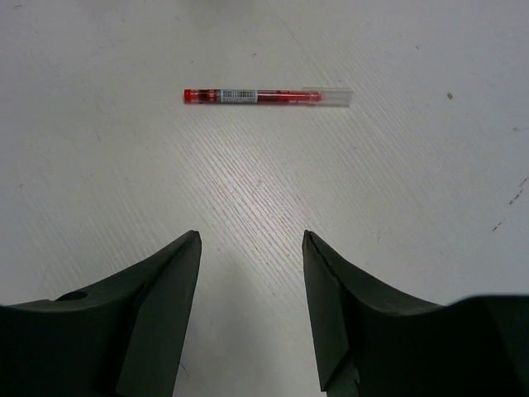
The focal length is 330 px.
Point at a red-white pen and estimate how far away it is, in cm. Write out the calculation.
Position in the image: (333, 97)
Edges: (183, 95), (351, 97)
Apparent size = sqrt((351 - 183)^2 + (97 - 95)^2) = 168 px
Physical size: about 14.3 cm
Depth = focal length * physical size / apparent size = 330 * 14.3 / 168 = 28.1 cm
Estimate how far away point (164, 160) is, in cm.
24.8
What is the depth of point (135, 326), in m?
0.075
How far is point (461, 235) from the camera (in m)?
0.278
